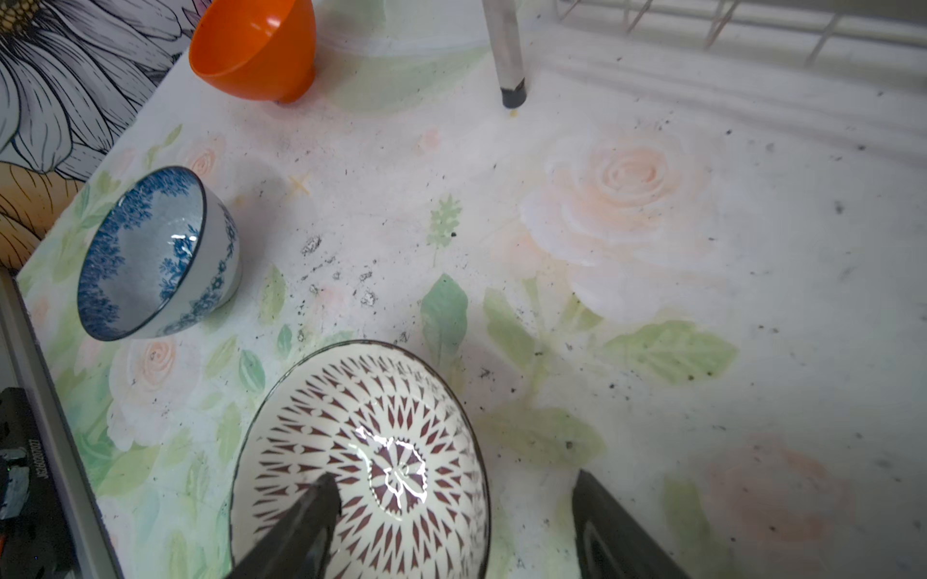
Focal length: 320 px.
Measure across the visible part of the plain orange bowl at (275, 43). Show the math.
Actual span ≈ 10.7 cm
Edges: (189, 51), (315, 51)
Span in the image = 315 − 189 = 126 px
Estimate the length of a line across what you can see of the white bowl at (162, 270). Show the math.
Actual span ≈ 12.0 cm
Edges: (82, 324), (224, 206)
Span in the image = √((224 − 82)² + (324 − 206)²) = 185 px
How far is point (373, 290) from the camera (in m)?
0.22
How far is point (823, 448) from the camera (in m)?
0.13
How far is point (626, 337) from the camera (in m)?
0.16
